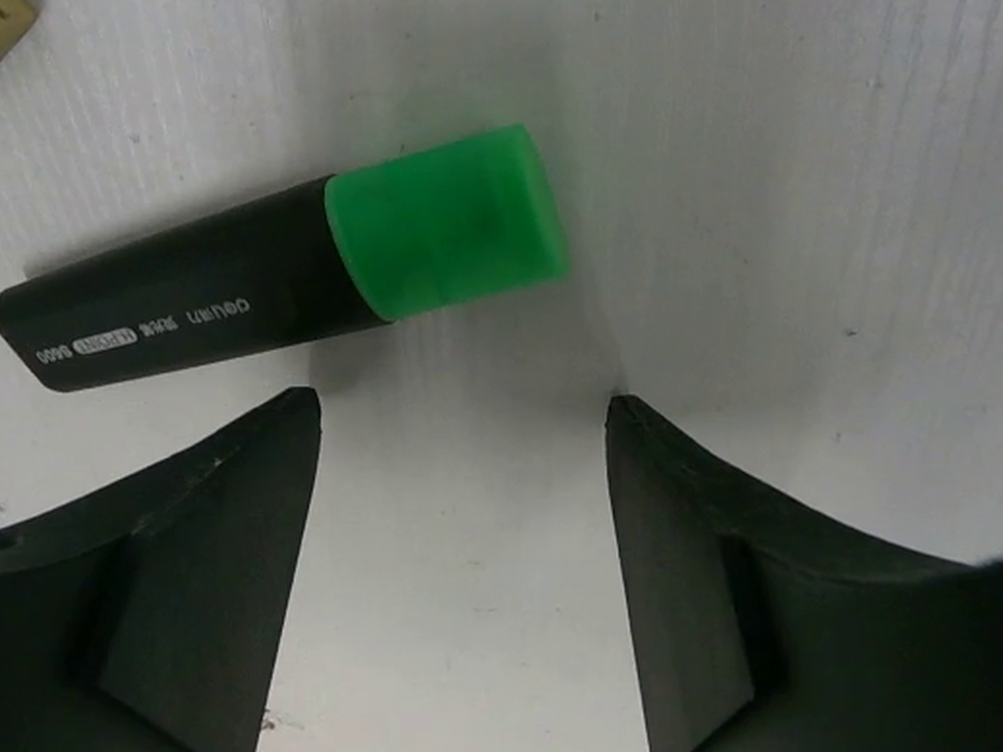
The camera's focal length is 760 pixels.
[request] i wonder if the green-capped highlighter is wider than 10 mm
a. Yes
b. No
[reply] a
[request] How far from the camera would you say the green-capped highlighter is?
a. 113 mm
b. 68 mm
c. 41 mm
[reply] a
